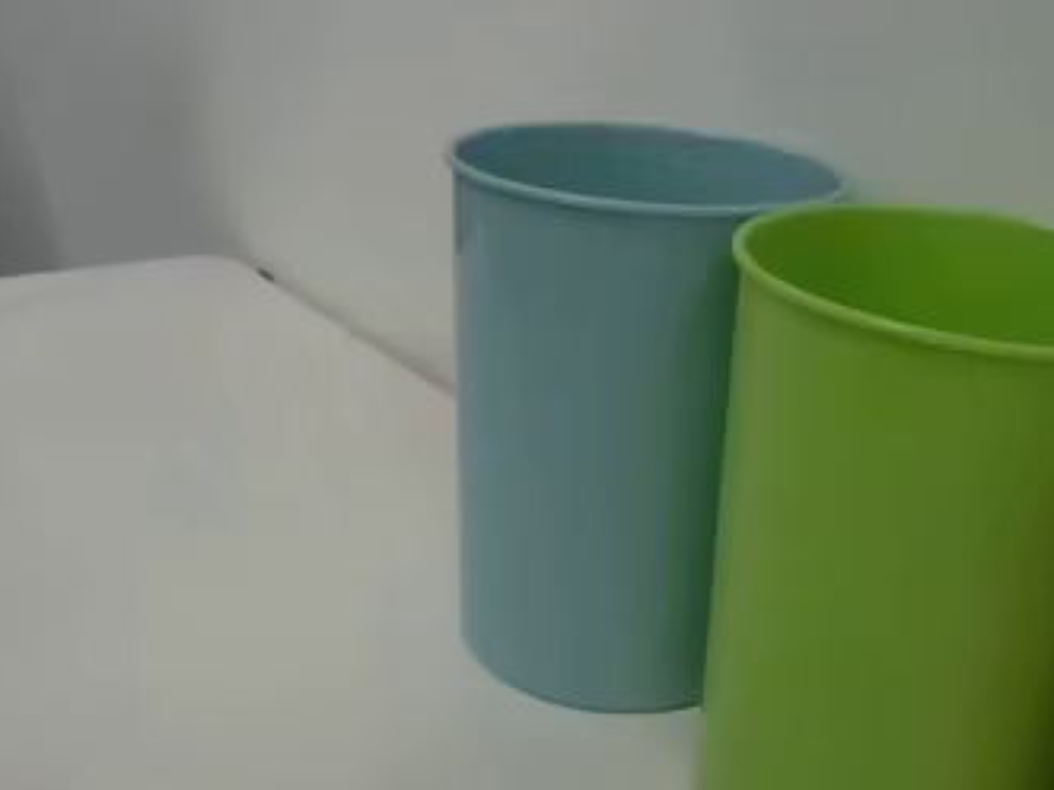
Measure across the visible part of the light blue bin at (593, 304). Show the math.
Physical size ≈ 26.2 cm
Edge pixels: (644, 129), (644, 708)
Size in pixels = 708 − 129 = 579 px
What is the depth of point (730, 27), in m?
0.58
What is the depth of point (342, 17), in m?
0.85
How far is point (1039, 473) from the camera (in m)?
0.36
